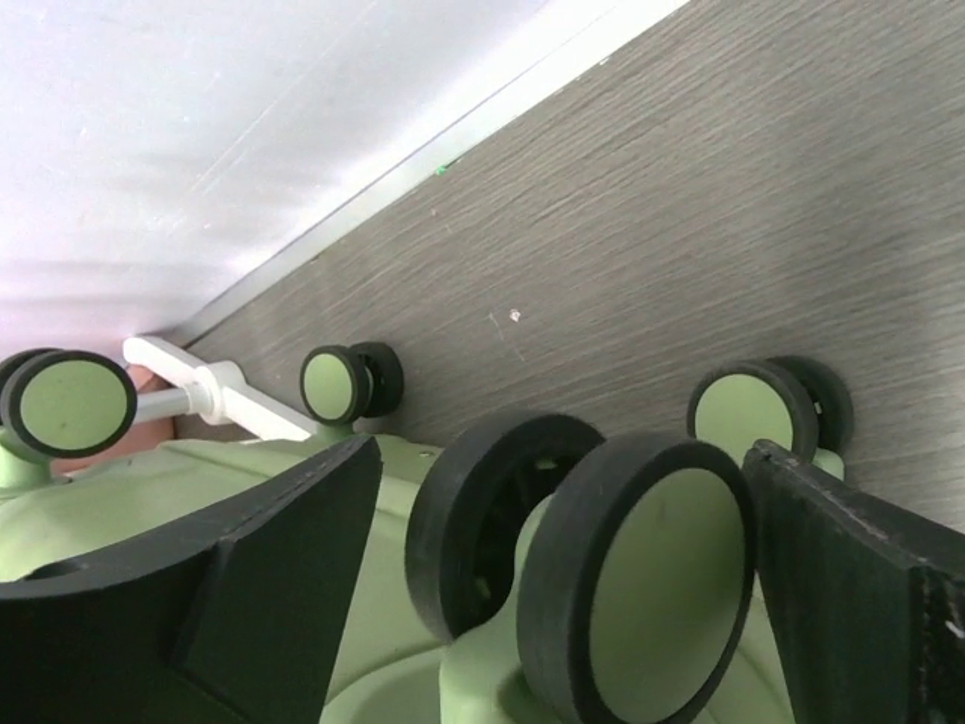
Which has fewer pixel columns between it and the image's right edge: the double wheel at <631, 579> or the dark-rimmed green wheel at <67, 403>?
the double wheel
Always grabbing the rightmost remaining item in view, which of the double wheel at <631, 579> or the dark-rimmed green wheel at <67, 403> gets picked second?
the dark-rimmed green wheel
Turn the image a quarter turn counterclockwise. Which of the dark-rimmed green wheel at <67, 403> or the double wheel at <631, 579> would then be further left?
the dark-rimmed green wheel
To bring the camera into contact with one of the dark-rimmed green wheel at <67, 403> or the double wheel at <631, 579>, which needs less travel?
the double wheel
Suppose we store range-from-camera for the double wheel at <631, 579> and the dark-rimmed green wheel at <67, 403>. Which gets the minimum of the two ranges, the dark-rimmed green wheel at <67, 403> or the double wheel at <631, 579>?
the double wheel
